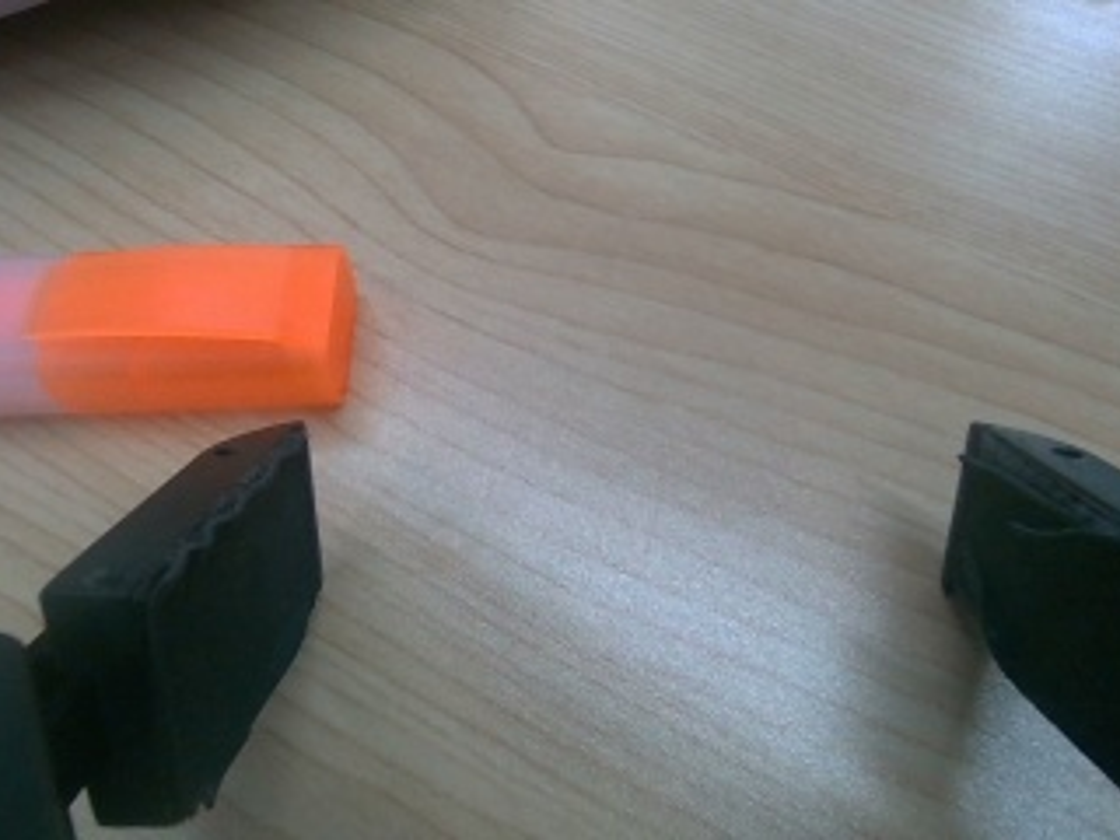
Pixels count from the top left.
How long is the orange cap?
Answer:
about 4.2 cm
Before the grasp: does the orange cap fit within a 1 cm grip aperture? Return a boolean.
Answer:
false
